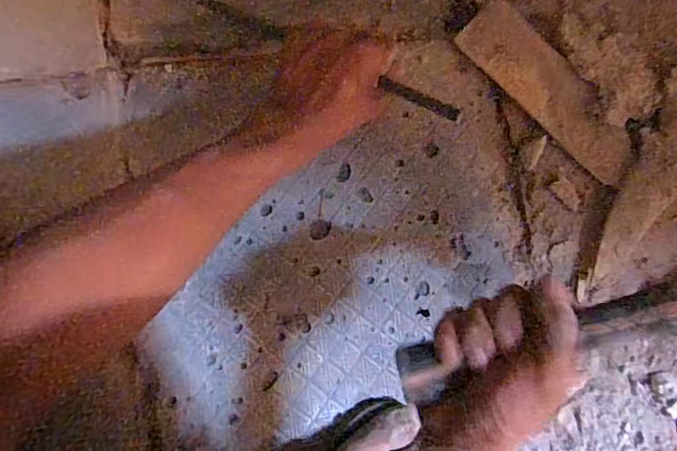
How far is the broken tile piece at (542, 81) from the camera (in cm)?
53.5
